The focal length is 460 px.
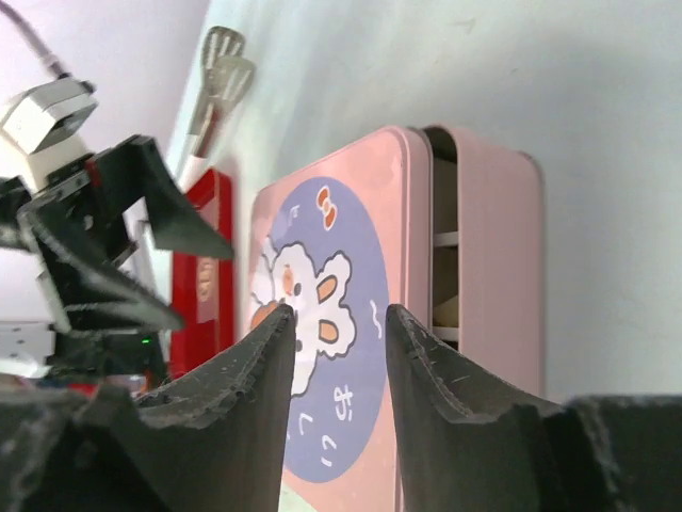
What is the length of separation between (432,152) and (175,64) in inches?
28.01

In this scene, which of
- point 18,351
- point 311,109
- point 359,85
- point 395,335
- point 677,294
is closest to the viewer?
point 395,335

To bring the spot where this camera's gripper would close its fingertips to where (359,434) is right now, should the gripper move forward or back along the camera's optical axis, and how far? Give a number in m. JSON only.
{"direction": "forward", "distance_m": 0.062}

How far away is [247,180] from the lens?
49.4cm

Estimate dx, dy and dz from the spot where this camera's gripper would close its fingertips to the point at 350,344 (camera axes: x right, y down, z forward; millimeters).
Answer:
(5, 24, 71)

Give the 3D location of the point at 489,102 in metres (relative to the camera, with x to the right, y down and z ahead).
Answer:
(0.080, -0.082, 0.245)

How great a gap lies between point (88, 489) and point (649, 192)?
0.671 feet

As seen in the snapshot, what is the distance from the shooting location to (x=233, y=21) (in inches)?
22.68

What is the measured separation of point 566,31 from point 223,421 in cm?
23.1

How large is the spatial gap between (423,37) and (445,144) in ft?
0.418

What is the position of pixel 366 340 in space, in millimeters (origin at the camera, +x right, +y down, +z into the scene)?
(11, 39, 210)

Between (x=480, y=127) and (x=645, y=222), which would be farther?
(x=480, y=127)

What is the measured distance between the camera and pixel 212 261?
21.73 inches

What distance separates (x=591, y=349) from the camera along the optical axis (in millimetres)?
190

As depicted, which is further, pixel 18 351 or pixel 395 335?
pixel 18 351

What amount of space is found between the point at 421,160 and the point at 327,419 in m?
0.136

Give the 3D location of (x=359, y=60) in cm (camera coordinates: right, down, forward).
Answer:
(1.4, -14.8, 34.7)

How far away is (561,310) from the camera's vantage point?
203 mm

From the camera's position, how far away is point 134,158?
370 millimetres

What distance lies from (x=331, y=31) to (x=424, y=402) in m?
0.371

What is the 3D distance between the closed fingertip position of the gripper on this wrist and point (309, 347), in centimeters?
10.8

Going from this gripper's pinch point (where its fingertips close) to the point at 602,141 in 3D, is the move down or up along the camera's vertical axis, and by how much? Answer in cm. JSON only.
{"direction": "up", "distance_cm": 6.7}

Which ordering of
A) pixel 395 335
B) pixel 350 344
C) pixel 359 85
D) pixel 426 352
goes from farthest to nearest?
pixel 359 85, pixel 350 344, pixel 395 335, pixel 426 352

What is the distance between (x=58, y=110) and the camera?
28.2 cm

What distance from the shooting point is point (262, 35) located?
19.61 inches

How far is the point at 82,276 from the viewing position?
30.8 cm

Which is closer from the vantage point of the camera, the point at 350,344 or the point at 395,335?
the point at 395,335
